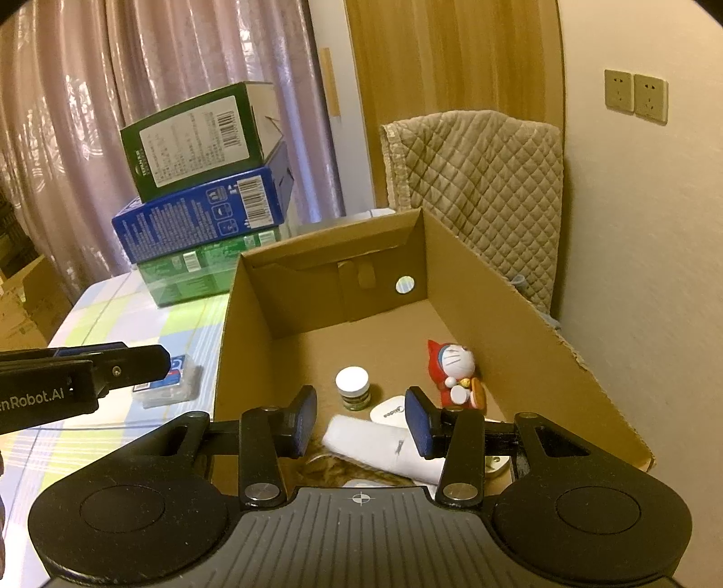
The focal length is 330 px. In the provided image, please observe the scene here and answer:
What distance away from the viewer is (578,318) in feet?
2.61

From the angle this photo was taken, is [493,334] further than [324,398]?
No

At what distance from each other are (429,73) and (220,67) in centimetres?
101.5

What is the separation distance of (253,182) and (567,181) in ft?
2.43

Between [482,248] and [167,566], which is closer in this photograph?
[167,566]

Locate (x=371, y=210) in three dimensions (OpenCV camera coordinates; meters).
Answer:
(0.022, -0.218, 0.698)

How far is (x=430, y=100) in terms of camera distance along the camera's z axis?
0.57 m

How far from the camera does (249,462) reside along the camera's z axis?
6.6cm

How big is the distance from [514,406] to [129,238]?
56.7 cm

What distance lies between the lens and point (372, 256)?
14.98 inches

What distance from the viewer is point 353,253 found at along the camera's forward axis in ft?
1.22

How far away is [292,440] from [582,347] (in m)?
0.95

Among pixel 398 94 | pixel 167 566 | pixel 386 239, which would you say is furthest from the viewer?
pixel 398 94

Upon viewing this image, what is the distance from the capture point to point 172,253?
1.535 ft

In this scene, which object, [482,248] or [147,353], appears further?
[482,248]

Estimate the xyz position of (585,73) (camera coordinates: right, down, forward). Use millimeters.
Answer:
(495, -530, 478)

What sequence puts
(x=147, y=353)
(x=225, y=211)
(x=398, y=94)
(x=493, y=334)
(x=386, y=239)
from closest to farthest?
(x=147, y=353) < (x=493, y=334) < (x=386, y=239) < (x=225, y=211) < (x=398, y=94)

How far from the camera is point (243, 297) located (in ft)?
1.04

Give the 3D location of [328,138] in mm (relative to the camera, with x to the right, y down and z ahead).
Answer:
(-139, -749, 1309)

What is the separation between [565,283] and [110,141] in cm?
186.3

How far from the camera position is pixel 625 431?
12.8 centimetres

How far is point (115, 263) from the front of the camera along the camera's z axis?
1.43 meters

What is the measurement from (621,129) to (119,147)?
178.8 cm
